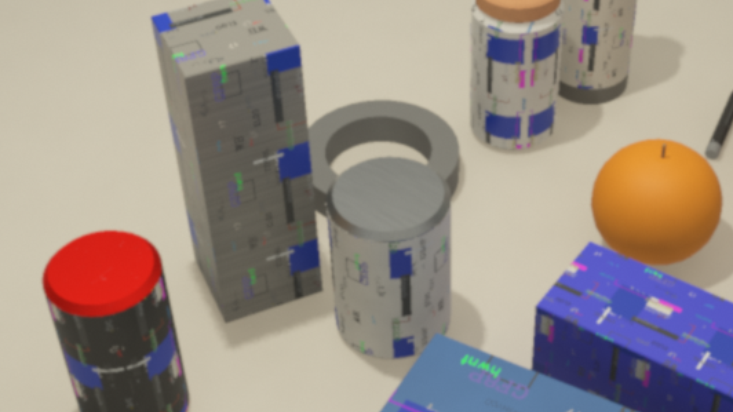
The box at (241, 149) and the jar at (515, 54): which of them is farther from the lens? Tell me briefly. The jar is further.
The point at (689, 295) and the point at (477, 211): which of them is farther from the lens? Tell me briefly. The point at (477, 211) is further.
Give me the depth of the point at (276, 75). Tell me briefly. Roughly 75.3 centimetres from the viewpoint.
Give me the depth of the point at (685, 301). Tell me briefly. Depth: 75.7 centimetres.
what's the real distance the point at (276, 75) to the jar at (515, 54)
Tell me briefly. Somewhere around 22.4 centimetres.
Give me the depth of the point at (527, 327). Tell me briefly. 85.0 centimetres from the camera.
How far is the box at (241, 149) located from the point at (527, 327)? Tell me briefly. Somewhere around 21.9 centimetres.
